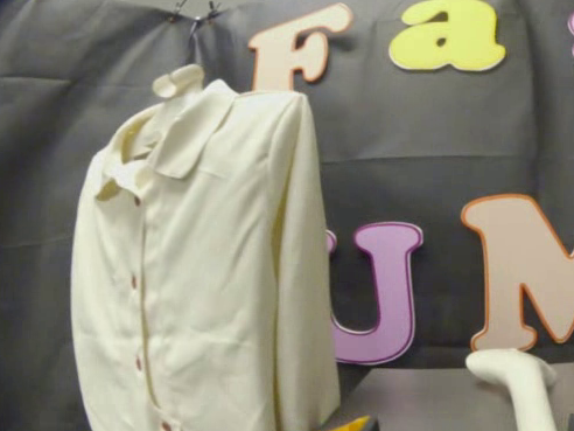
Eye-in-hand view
nearer the camera? the spot at pixel (443, 387) or the spot at pixel (238, 69)
The spot at pixel (443, 387), it seems.
nearer the camera? the spot at pixel (385, 388) or the spot at pixel (210, 403)
The spot at pixel (210, 403), it seems.
nearer the camera? the spot at pixel (536, 165) or the spot at pixel (289, 139)
The spot at pixel (289, 139), it seems.
Find the depth of the cream button-up shirt at (202, 291).
That's 0.36 m.
What's the distance between the spot at pixel (289, 139) and the cream button-up shirt at (202, 291)?
approx 0.18 m
How far does the spot at pixel (210, 403) sit from the spot at pixel (385, 388)?
I'd say 0.23 m.
